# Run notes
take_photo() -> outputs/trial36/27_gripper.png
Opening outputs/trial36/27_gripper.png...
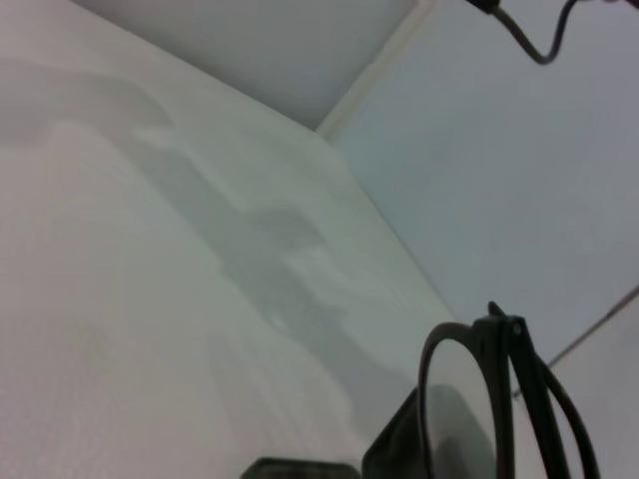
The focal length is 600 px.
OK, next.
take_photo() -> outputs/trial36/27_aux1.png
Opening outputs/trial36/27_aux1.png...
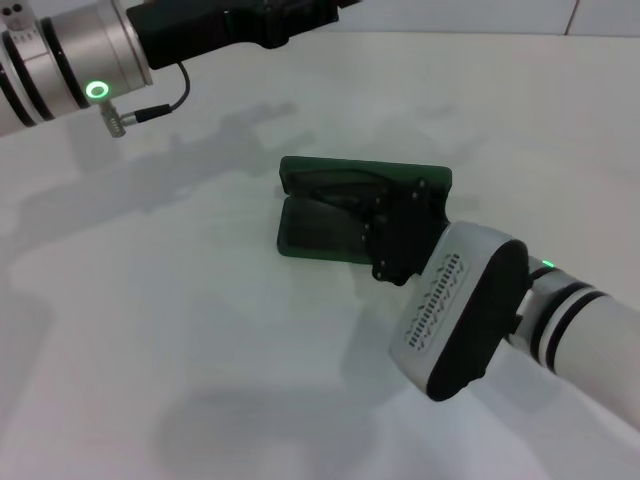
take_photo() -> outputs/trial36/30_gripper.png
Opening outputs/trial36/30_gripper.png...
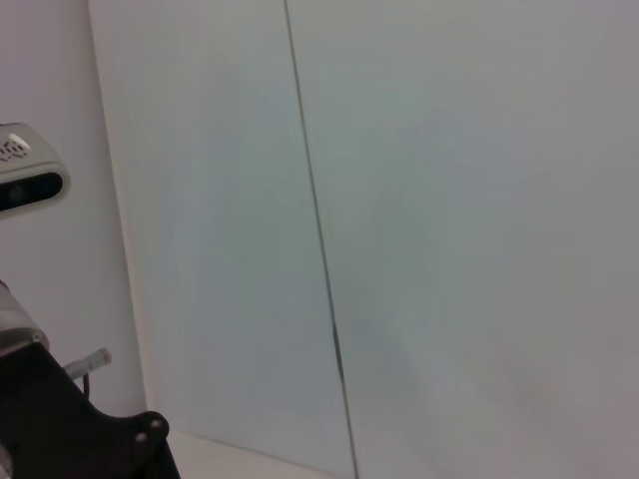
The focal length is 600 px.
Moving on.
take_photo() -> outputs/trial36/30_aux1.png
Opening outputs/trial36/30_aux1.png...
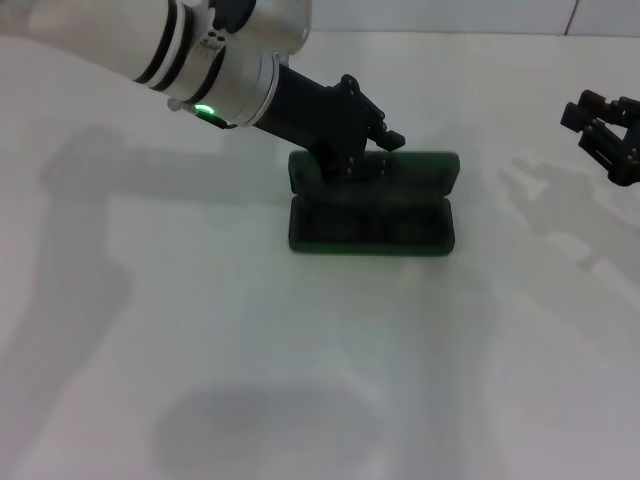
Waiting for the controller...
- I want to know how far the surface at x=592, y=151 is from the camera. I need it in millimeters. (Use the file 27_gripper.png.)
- 497 mm
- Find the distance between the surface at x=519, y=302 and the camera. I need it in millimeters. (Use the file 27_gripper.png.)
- 516 mm
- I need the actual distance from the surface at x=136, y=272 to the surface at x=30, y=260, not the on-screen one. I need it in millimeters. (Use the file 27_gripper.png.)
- 51 mm
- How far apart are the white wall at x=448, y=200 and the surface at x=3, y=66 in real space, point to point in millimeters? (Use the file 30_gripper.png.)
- 583 mm
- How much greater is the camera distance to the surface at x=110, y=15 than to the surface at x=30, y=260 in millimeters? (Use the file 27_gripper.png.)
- 277 mm
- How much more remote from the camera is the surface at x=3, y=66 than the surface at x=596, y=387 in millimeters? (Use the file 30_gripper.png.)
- 332 mm
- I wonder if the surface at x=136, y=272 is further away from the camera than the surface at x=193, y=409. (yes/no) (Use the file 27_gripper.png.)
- Yes
